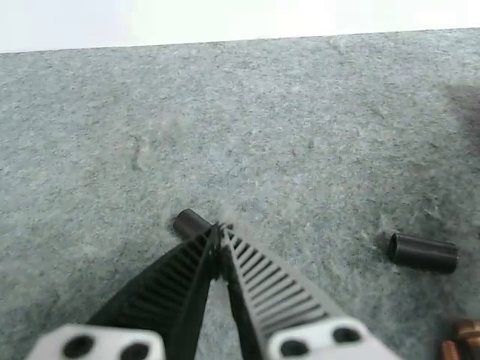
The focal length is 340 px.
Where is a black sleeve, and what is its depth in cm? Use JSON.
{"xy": [189, 222], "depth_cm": 21.5}
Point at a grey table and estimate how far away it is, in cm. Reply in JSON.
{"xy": [300, 135], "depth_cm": 28.9}
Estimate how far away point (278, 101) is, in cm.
32.3
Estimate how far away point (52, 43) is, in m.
0.414
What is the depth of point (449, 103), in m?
0.309
